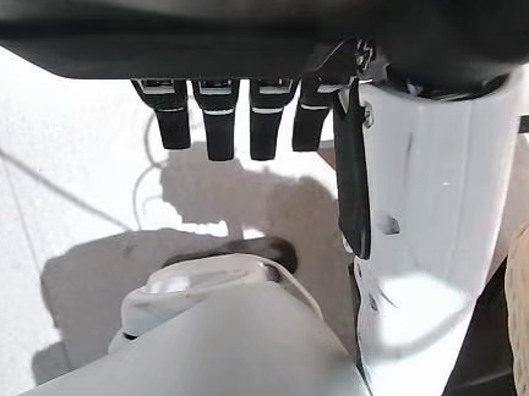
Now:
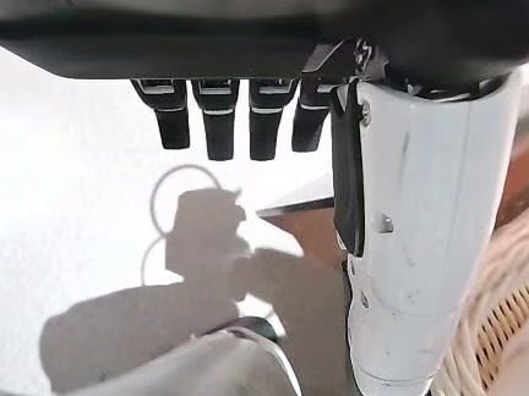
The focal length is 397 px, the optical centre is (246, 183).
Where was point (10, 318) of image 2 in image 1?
[56, 170]
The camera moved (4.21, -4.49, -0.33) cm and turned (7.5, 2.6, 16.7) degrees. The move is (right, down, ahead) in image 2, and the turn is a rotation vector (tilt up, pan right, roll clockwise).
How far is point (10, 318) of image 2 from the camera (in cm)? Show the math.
In image 1: (56, 170)
Lens distortion: small
With the camera's turn undone = (56, 170) rotated by (-7.5, -2.6, -16.7) degrees = (43, 282)
Parallax in y = 282 - 318 = -36 px
Pixels from centre = 282 - 183 = 99 px
Depth = (focal length * move down - pixels from centre * move ahead) / parallax = (397 * (-4.49) - 99 * (-0.33)) / (-36) = (-1782.53 - (-32.67)) / (-36) = -1749.86 / (-36) = 48.6 cm
